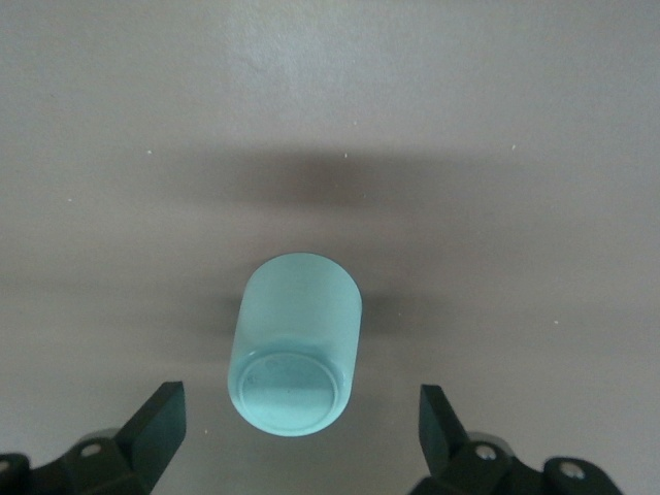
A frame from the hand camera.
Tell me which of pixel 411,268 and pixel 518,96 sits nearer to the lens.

It's pixel 518,96.

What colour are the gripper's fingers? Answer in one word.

Black

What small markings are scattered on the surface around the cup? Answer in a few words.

Tiny white specks

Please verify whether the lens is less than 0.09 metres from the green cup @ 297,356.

No.

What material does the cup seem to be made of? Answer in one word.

Plastic

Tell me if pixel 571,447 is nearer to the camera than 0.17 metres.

No.

